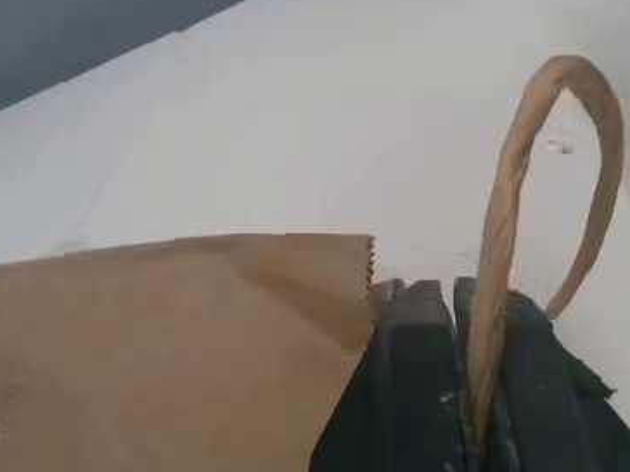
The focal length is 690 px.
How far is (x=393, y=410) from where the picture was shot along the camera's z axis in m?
0.065

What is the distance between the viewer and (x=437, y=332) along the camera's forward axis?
0.073 m

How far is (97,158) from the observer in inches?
19.37

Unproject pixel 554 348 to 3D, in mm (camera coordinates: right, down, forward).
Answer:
(25, 12, 69)

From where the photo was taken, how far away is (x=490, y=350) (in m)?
0.068

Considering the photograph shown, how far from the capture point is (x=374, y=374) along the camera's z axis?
71 mm

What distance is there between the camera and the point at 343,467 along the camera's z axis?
0.062m

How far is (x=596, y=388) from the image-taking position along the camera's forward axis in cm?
6.6

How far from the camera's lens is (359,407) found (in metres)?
0.068

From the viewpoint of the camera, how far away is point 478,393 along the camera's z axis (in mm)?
66
